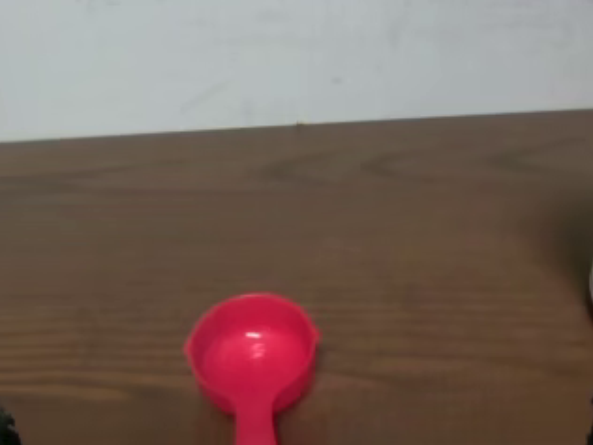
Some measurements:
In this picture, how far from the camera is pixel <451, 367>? 324 millimeters
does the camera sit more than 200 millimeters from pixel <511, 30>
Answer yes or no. yes
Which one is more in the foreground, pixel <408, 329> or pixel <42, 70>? pixel <408, 329>
